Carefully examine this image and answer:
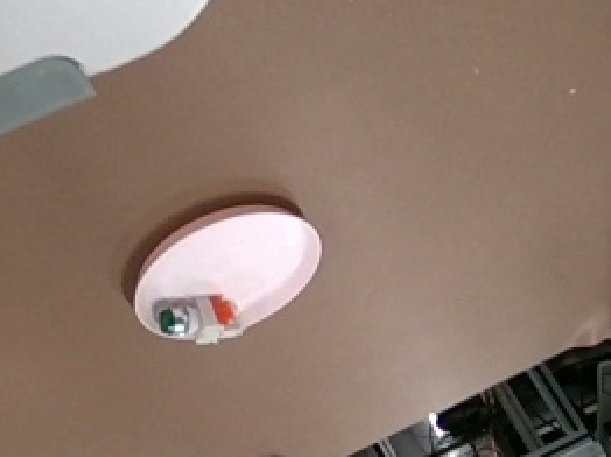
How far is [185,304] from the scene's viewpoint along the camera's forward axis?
855 mm

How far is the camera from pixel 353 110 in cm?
75.4

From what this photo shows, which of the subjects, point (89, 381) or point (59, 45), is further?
point (89, 381)

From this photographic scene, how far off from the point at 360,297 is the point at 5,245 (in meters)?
0.426

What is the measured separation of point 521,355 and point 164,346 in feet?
2.005

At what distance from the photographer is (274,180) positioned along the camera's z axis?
0.784 m

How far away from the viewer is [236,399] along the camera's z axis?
1.080 meters

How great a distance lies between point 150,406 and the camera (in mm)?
1011

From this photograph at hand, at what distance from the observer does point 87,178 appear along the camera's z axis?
2.257 ft

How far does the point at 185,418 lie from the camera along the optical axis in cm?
106.6

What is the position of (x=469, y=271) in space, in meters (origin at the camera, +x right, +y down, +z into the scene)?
(0.186, 0.050, 1.059)

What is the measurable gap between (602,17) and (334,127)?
24.7 centimetres

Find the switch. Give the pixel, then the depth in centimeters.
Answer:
(190,318), 86.0 centimeters

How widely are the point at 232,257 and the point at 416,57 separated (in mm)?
243

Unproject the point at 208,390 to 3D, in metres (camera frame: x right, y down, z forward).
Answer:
(-0.113, 0.188, 1.036)

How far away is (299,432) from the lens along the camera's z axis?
1.237 meters

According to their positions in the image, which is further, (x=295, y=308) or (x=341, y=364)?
(x=341, y=364)

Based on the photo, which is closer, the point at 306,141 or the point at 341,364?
the point at 306,141
